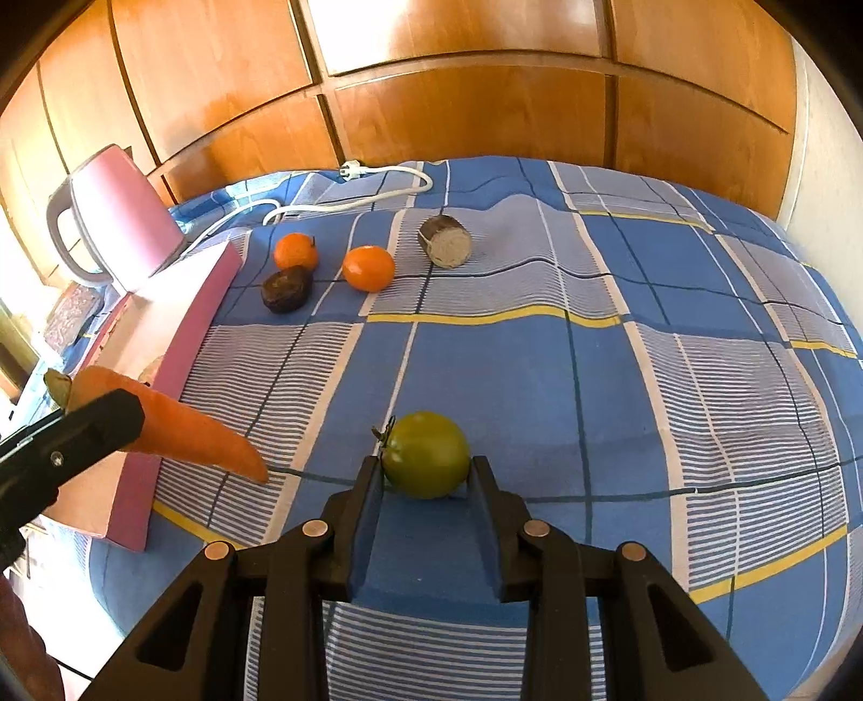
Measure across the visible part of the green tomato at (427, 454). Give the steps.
Real size: about 3.1 cm
Edges: (413, 497), (441, 416)
Size in the image = sqrt((441 - 413)^2 + (497 - 416)^2) = 86 px
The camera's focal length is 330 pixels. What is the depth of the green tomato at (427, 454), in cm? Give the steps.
Distance = focal length * real size / size in the image = 330 * 3.1 / 86 = 11.9 cm
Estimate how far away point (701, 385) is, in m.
0.136
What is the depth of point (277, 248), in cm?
24.1
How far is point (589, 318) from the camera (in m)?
0.177
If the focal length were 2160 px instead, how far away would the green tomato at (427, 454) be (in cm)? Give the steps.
Distance = focal length * real size / size in the image = 2160 * 3.1 / 86 = 77.9 cm
